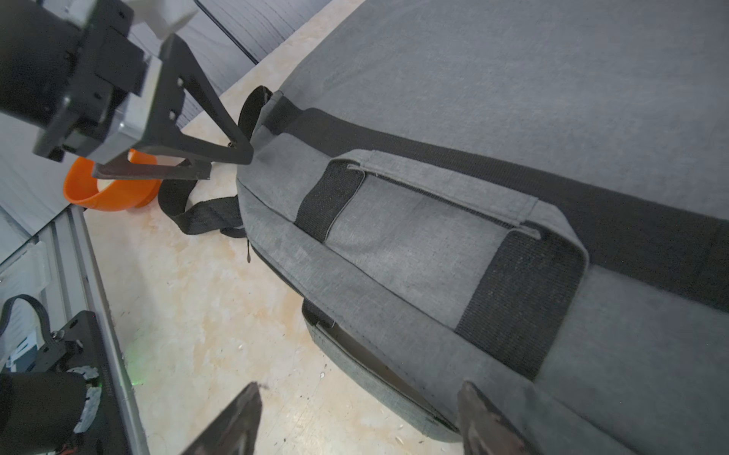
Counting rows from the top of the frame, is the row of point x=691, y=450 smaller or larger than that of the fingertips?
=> Larger.
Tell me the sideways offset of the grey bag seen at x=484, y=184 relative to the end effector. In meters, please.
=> Right by 0.067 meters.
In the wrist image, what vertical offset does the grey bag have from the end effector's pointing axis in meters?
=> Up by 0.050 meters.
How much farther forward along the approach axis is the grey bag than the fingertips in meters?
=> Approx. 0.075 meters.
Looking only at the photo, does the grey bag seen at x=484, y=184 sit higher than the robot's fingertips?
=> Yes.
